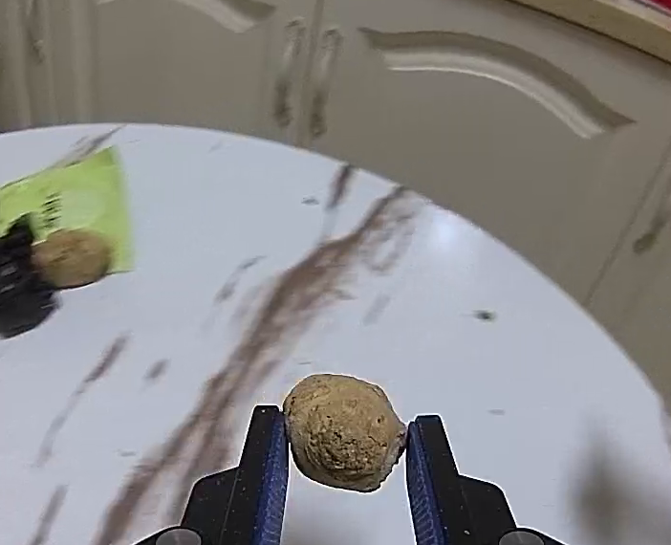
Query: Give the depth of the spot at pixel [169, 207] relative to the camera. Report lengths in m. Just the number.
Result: 0.332
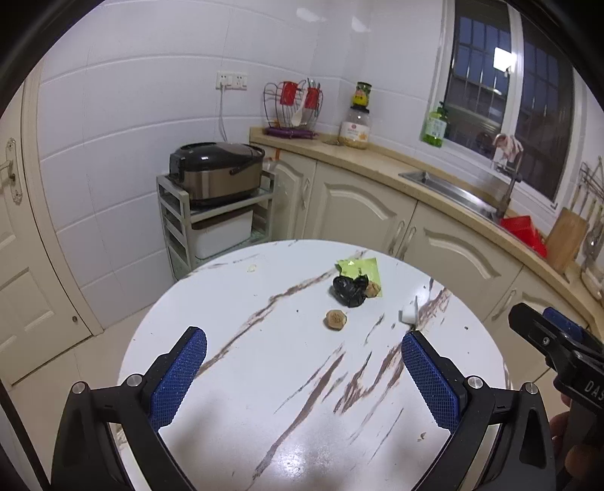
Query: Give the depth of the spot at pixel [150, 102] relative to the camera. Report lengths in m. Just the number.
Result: 0.633
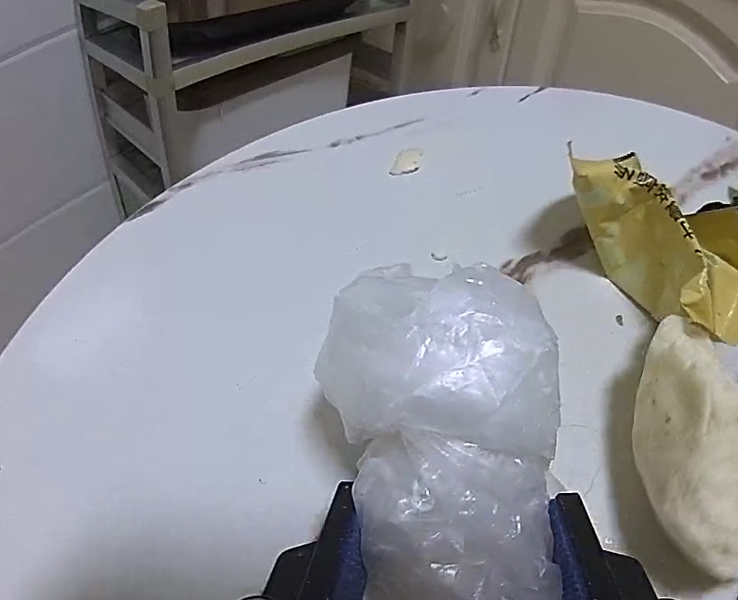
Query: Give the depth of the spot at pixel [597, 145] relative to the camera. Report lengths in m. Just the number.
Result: 0.338
